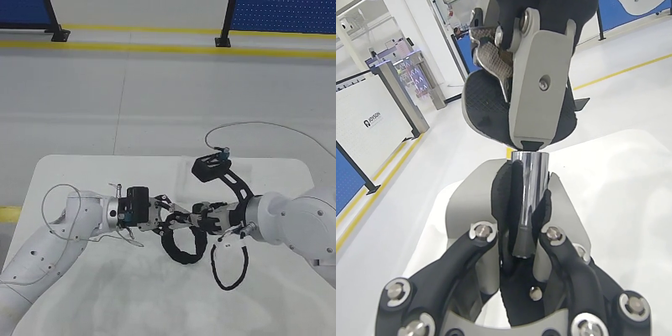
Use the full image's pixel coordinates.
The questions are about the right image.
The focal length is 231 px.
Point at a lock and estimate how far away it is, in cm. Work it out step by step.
Location: (528, 196)
Endpoints: (530, 151), (531, 257)
Apparent span = sqrt((531 - 530)^2 + (257 - 151)^2) = 106 px
Actual span ≈ 4.8 cm
Depth = focal length * actual span / apparent span = 231 * 4.8 / 106 = 10.5 cm
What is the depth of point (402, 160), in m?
3.166
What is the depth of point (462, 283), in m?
0.078
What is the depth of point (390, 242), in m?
1.704
